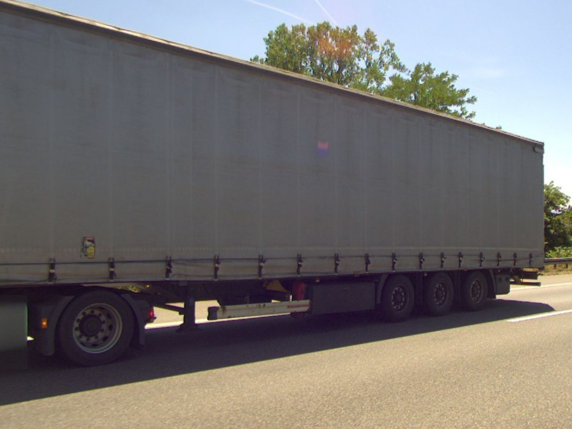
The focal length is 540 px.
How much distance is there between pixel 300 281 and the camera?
9.20 m

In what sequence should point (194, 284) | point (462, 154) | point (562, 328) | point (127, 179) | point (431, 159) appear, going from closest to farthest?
point (127, 179) → point (194, 284) → point (562, 328) → point (431, 159) → point (462, 154)

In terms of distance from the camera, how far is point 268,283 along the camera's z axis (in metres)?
8.81

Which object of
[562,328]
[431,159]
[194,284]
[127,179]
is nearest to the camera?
[127,179]

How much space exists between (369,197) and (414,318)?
2476mm

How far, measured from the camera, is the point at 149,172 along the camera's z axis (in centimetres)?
703

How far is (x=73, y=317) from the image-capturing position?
254 inches

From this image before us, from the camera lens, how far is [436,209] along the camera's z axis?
10.7 metres

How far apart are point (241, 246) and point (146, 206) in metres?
1.52

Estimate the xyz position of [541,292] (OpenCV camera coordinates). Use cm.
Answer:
(738, 216, 1507)

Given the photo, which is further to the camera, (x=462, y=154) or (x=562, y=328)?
(x=462, y=154)

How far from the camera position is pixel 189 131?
7.43 metres

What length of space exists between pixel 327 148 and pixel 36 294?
190 inches

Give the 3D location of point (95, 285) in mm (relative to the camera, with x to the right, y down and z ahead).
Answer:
(-2844, 1024, 8137)

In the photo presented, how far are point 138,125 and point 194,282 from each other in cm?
236

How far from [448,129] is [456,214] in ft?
5.56

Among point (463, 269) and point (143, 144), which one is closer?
point (143, 144)

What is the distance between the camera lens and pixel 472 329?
343 inches

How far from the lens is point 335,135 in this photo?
908cm

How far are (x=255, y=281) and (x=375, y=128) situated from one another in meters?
3.44

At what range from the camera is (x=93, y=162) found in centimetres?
660

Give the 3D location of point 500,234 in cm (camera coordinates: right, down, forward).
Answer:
(494, 44, 1211)
